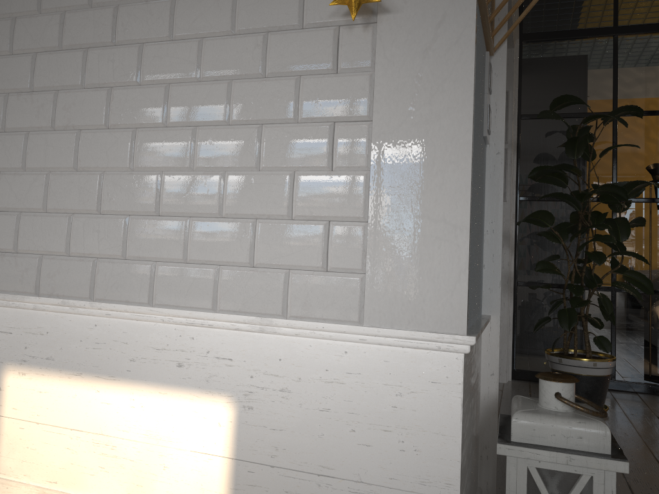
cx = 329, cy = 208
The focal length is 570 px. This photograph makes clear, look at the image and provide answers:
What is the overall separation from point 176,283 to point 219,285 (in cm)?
12

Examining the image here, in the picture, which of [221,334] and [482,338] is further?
[482,338]

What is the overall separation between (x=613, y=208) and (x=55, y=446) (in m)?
3.18

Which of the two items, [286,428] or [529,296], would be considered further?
[529,296]

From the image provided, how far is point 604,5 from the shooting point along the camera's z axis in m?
3.85

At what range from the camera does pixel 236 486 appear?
1.39 meters

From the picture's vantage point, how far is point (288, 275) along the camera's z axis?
1.37 m

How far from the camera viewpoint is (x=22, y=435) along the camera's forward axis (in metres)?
1.61

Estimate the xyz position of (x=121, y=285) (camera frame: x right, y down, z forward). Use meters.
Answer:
(-0.55, 0.21, 1.52)

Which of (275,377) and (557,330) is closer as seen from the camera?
(275,377)

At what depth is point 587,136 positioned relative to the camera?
319 centimetres

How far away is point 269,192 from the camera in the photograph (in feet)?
4.61

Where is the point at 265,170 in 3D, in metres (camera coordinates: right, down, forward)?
(-0.16, -0.09, 1.42)

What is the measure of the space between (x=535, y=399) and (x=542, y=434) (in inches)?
7.0

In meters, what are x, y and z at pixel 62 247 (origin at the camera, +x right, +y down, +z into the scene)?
(-0.75, 0.11, 1.60)

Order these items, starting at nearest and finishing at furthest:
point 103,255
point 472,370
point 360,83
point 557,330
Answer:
1. point 360,83
2. point 472,370
3. point 103,255
4. point 557,330

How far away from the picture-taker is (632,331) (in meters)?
3.60

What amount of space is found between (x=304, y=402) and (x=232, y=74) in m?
0.84

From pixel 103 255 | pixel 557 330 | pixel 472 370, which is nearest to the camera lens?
pixel 472 370

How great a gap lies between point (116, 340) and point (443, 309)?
0.89 meters

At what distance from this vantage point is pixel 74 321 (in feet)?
5.21

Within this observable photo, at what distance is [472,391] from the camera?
1.46m

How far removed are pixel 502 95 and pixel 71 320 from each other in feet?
4.79
